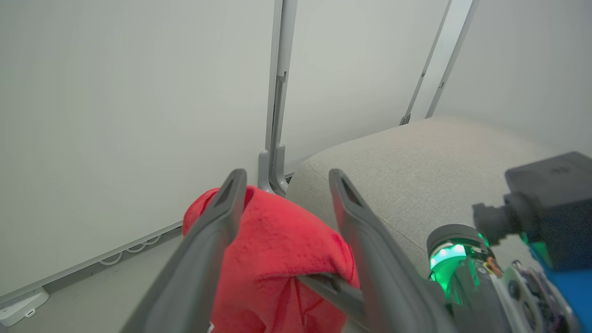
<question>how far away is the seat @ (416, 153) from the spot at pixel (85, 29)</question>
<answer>759mm</answer>
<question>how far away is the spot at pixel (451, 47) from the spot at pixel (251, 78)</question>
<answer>1200mm</answer>
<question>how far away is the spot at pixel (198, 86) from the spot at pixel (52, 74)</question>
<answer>257mm</answer>
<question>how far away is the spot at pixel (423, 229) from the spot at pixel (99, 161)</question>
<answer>662mm</answer>
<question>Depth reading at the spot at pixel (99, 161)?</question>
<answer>470mm</answer>
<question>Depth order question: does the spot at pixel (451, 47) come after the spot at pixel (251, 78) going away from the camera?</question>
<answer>yep</answer>
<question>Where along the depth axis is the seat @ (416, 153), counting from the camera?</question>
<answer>605mm</answer>
